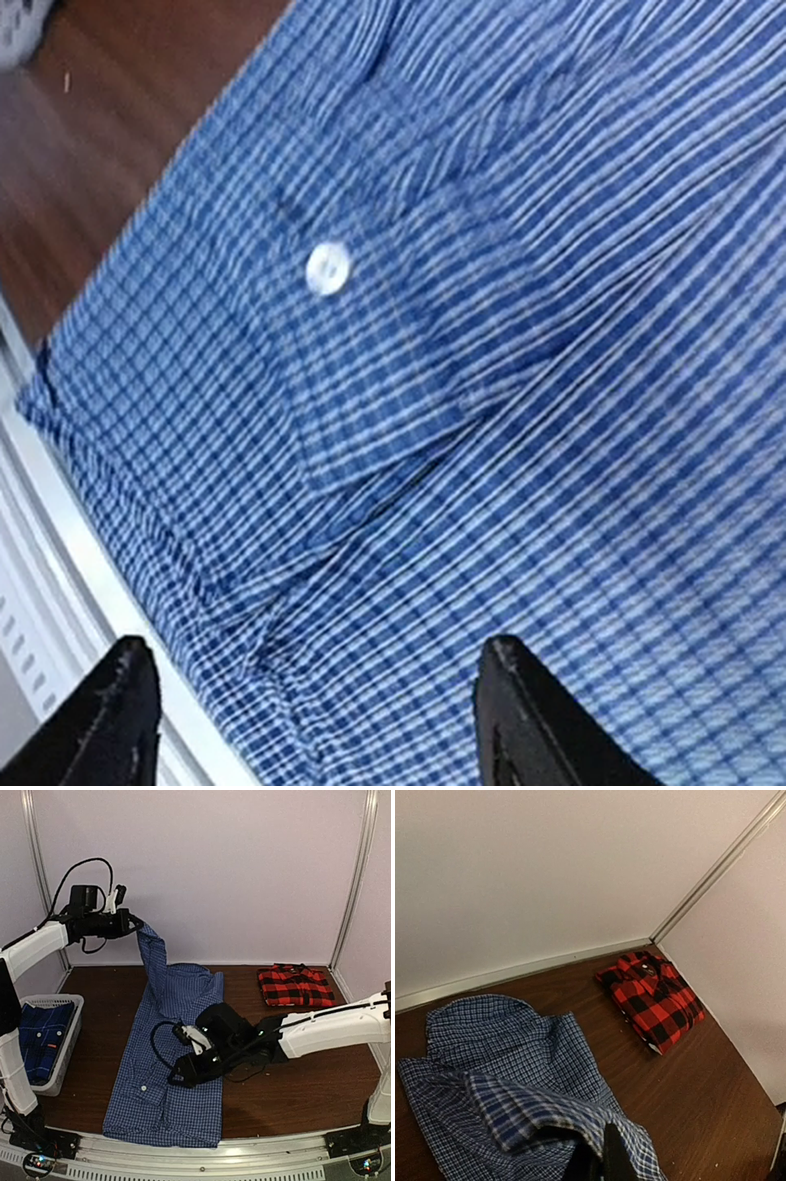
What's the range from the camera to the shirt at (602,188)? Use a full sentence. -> The shirt at (602,188) appears at a camera distance of 0.152 m.
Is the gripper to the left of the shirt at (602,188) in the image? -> Yes
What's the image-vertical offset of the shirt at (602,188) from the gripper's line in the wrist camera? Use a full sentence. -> The up/down move of the end effector in its own frame that lines it up with the shirt at (602,188) is 0.051 m up.
